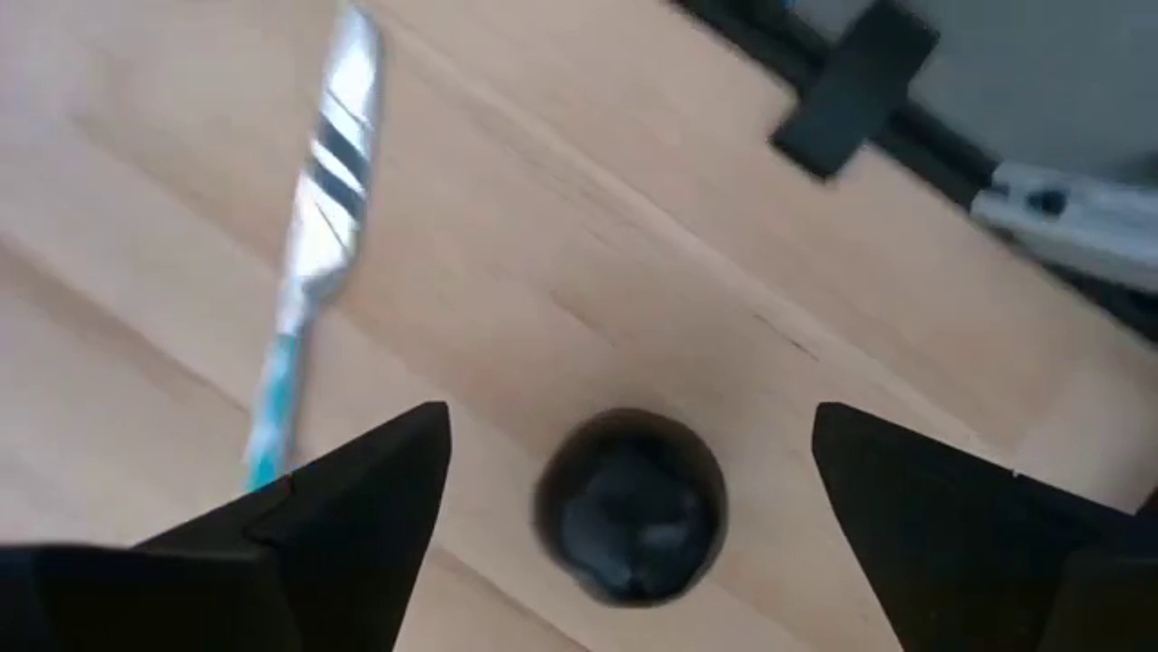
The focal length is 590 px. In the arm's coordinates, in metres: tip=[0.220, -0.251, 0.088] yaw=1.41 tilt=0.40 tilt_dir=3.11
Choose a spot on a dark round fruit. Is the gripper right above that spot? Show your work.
Dark round fruit: pixel (632, 504)
Spot straight below the gripper: (630, 401)
Gap right in the image ≈ 0.000 m
Gap up in the image ≈ -0.024 m
Image right, in the arm's axes = (cos(yaw), sin(yaw)) = (cos(1.41), sin(1.41)) = (0.160, 0.987)
Image up, in the arm's axes = (-sin(yaw), cos(yaw)) = (-0.987, 0.160)
Move = gap right * image right + gap up * image up = 0.000 * (0.160, 0.987) + (-0.024) * (-0.987, 0.160) = (0.024, -0.004) m
Target = tip + move = (0.220, -0.251) + (0.024, -0.004) = (0.244, -0.255) m
Length of the move = sqrt(0.024^2 + (-0.004)^2) = 0.024 m
Lined up (within 0.02 m)? 0.024 >= 0.02, so no
